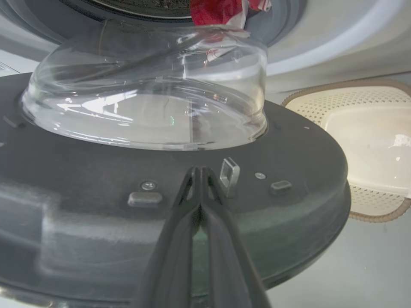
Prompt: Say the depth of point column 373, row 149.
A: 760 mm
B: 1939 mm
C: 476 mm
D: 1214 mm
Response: C

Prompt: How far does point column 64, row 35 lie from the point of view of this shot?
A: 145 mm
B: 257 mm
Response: B

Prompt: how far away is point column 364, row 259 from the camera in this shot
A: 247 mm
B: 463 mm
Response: B

